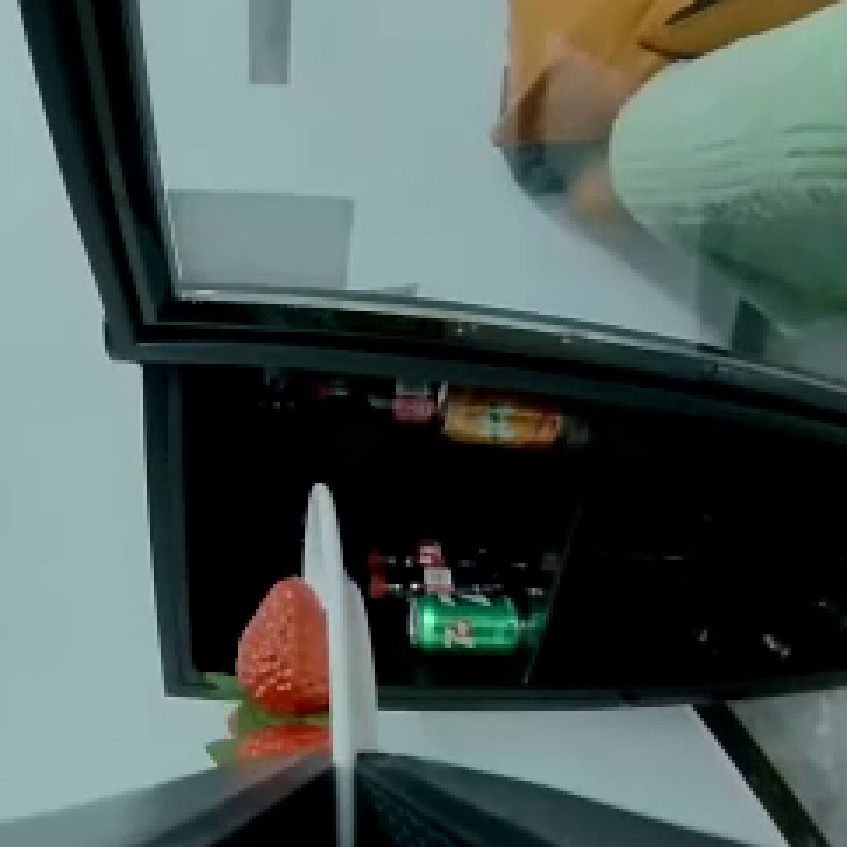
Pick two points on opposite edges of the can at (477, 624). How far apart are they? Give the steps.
Physical size ~ 13.3 cm
Edge pixels: (407, 624), (526, 624)
Apparent size = 526 - 407 = 119 px
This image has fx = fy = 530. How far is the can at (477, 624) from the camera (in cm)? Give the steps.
Depth = focal length * physical size / apparent size = 530 * 13.3 / 119 = 59.2 cm
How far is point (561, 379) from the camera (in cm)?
35.7
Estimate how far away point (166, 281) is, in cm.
31.1
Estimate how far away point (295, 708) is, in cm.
13.6
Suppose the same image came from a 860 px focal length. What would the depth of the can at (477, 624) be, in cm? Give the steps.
Depth = focal length * physical size / apparent size = 860 * 13.3 / 119 = 96.1 cm
